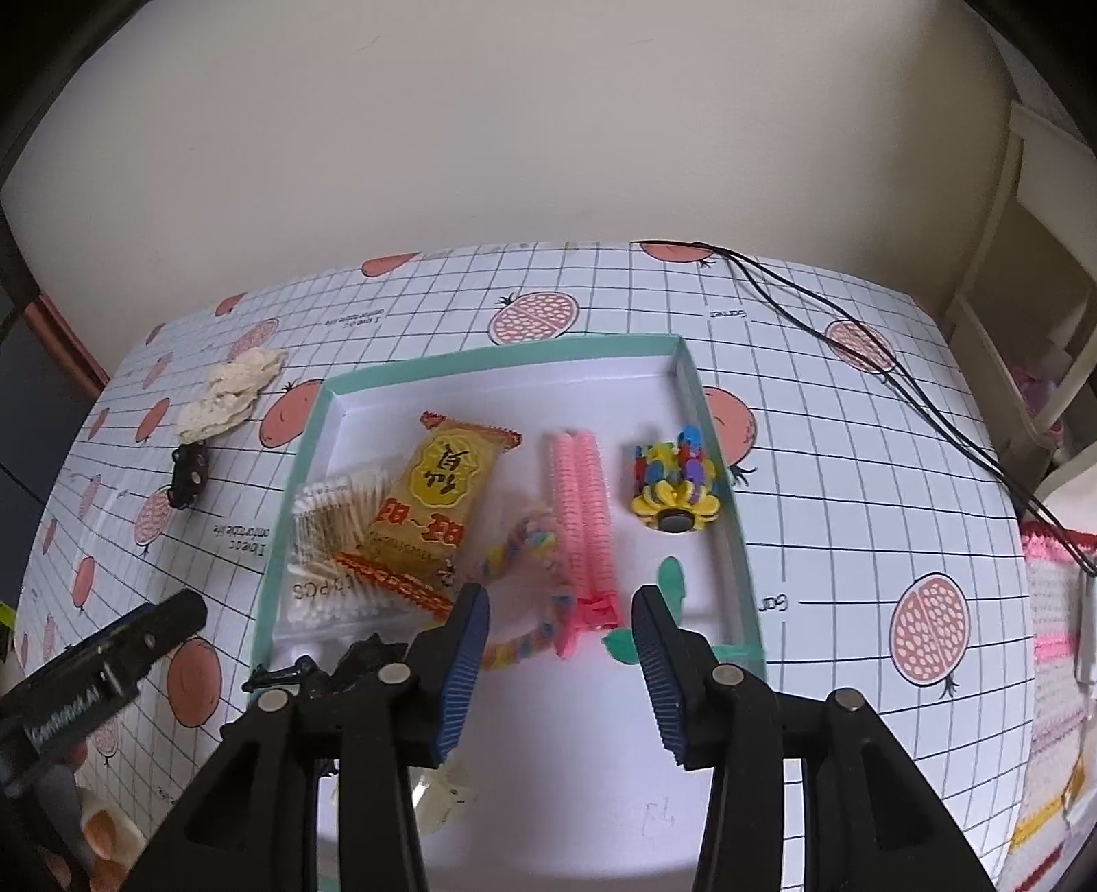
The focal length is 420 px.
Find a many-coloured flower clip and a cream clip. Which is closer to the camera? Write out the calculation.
Many-coloured flower clip: at (675, 491), depth: about 17.2 cm
Cream clip: at (442, 796), depth: about 12.6 cm
Comparison: 12.6 < 17.2
Closer to the camera: cream clip
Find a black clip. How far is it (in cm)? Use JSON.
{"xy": [342, 668], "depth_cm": 15.1}
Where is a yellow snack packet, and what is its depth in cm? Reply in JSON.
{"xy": [438, 514], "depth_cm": 17.4}
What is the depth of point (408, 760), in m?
0.063
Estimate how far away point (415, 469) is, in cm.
18.6
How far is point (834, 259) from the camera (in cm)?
32.7
